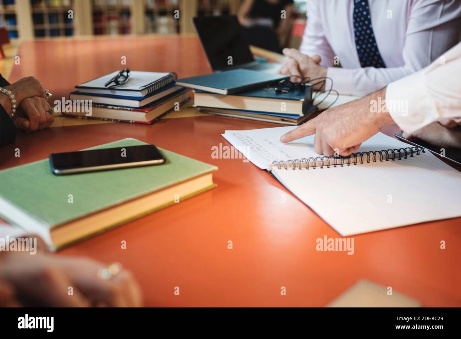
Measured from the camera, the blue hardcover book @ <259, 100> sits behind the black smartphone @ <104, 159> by 28.9 cm.
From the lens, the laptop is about 160.4 cm away.
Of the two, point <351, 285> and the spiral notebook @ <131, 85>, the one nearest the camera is point <351, 285>.
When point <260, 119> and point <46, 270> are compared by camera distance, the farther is point <260, 119>.
